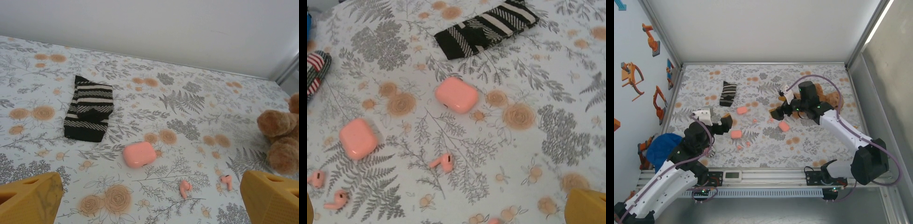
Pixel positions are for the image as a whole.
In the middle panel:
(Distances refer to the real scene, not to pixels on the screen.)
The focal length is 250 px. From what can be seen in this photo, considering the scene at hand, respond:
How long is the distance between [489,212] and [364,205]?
0.15m

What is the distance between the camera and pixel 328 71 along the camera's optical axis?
0.45m

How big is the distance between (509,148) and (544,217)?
86 mm

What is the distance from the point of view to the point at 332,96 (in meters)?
0.41

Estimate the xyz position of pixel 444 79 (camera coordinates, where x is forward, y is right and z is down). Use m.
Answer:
(0.398, -0.020, -0.051)

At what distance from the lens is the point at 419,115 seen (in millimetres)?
367

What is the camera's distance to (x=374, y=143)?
0.34m

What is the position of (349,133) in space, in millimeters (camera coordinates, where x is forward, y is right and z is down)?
(343, -150, 31)

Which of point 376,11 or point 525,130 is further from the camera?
point 376,11

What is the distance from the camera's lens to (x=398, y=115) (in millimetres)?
373

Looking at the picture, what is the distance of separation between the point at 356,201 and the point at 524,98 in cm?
26.3

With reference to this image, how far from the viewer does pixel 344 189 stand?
0.32 m

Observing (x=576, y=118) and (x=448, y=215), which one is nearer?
(x=448, y=215)

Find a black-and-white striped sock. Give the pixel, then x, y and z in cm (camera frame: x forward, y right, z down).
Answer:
[488,25], at (43.6, 5.4, -14.9)

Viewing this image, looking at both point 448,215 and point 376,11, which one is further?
point 376,11

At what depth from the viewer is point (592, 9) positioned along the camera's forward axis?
435mm

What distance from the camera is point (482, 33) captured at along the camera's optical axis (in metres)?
0.42

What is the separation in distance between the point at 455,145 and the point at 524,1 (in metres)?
0.31
